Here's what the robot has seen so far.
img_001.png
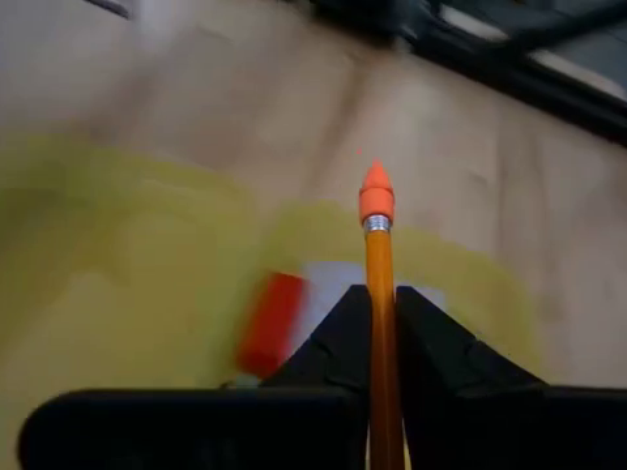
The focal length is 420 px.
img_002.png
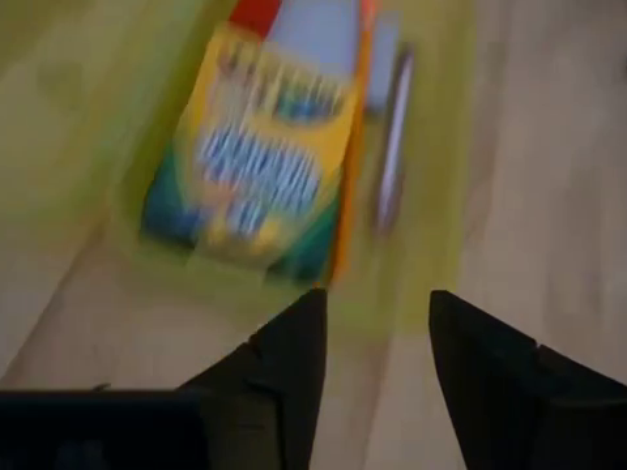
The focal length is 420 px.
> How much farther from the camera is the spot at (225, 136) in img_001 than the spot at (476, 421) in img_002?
21.2cm
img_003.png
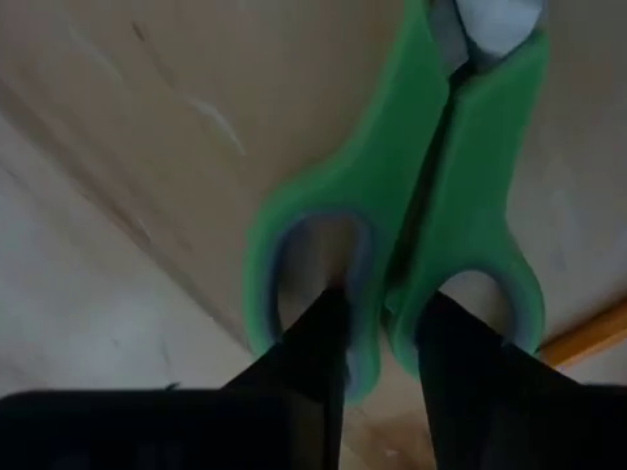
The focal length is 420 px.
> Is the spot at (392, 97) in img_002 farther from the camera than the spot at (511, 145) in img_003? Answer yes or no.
yes
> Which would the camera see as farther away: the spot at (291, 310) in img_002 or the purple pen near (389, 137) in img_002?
the purple pen near (389, 137) in img_002
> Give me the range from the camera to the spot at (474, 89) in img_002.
28.9cm
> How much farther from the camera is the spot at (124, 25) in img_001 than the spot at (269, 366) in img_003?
27.3cm
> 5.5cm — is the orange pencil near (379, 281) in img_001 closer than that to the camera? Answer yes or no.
no
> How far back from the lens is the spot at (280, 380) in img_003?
6.2cm
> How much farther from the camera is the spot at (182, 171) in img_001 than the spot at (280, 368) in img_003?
19.1cm
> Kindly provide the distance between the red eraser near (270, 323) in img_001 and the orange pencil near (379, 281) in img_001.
10.7cm
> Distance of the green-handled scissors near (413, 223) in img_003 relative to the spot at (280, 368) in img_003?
4.9cm
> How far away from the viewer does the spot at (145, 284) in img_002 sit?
17.8cm
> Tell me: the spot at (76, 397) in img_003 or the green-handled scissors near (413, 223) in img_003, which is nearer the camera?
the spot at (76, 397) in img_003
